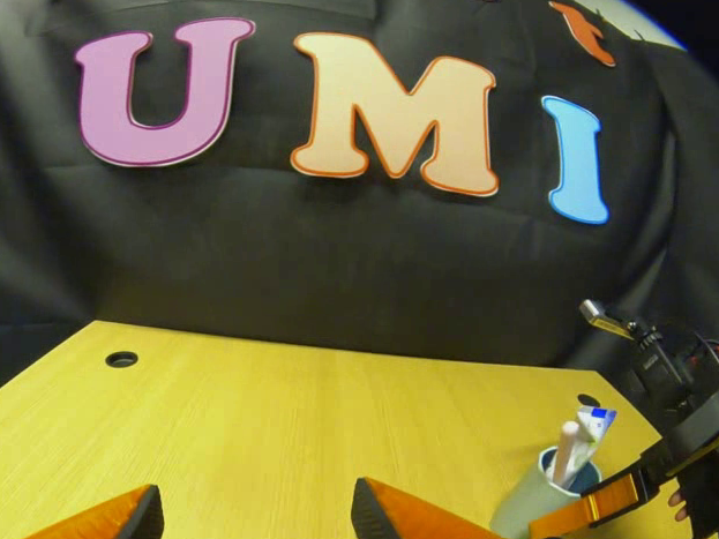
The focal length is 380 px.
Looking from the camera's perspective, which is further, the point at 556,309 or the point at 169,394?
the point at 556,309

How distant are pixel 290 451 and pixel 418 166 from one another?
509 mm

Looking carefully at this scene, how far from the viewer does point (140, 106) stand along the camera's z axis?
0.447 meters

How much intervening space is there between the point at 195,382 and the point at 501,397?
1.725ft

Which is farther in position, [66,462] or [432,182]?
[432,182]

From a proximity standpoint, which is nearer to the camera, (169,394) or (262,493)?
(262,493)

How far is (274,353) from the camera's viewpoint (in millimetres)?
603

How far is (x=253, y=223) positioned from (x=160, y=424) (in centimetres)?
35.9

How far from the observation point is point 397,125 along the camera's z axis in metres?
0.555

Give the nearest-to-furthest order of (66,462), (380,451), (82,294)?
(66,462), (380,451), (82,294)

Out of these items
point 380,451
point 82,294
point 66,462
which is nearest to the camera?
point 66,462

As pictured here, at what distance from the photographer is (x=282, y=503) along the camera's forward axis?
289 millimetres

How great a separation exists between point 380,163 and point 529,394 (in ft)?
1.780

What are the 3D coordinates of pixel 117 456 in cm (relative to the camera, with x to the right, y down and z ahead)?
(-25.1, 22.4, 28.2)

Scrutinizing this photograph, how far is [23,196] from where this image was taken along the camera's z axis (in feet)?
1.374

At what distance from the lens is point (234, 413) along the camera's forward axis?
0.420 metres

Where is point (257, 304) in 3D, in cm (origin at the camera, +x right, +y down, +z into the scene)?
(-16.9, 6.5, 59.8)

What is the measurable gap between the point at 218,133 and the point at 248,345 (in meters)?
0.409

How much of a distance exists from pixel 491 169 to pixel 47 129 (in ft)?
2.444

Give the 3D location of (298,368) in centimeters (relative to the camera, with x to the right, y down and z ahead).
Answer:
(-9.6, 18.2, 57.1)

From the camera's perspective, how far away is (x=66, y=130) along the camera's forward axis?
41.9cm

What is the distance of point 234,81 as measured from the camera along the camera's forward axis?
18.84 inches

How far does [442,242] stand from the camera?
62.8cm
